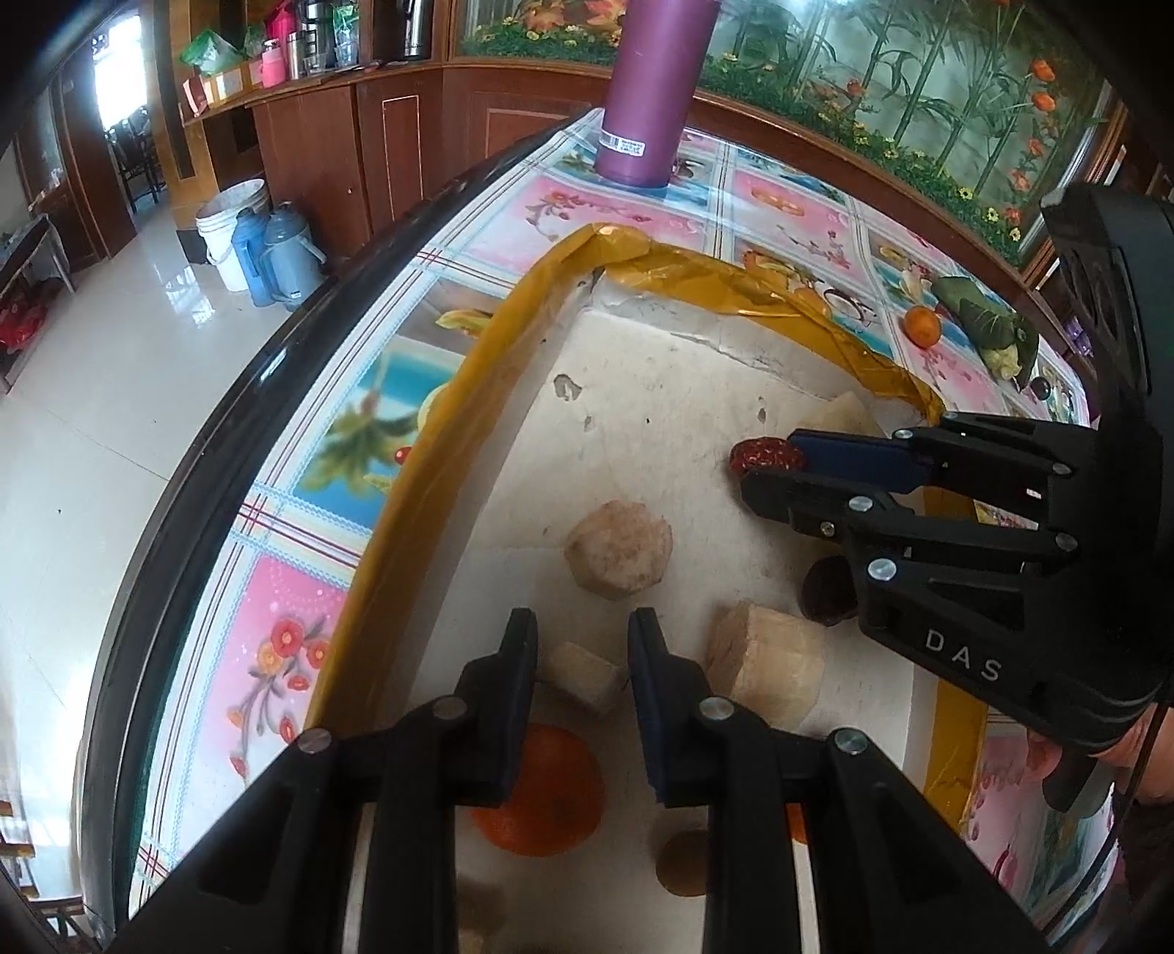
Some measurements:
How far apart, point to point, are the white foam tray located at (661, 382) and the pale block located at (767, 665)? (in centimeters) No need to be exact.

12 cm

Between the pale beige chunk located at (584, 676) and the white foam tray located at (661, 382), which is nearer the lens?

Going with the pale beige chunk.

Longest side of the pale beige chunk located at (584, 676) — how long? (in centimeters) No need to be exact.

Roughly 2 cm.

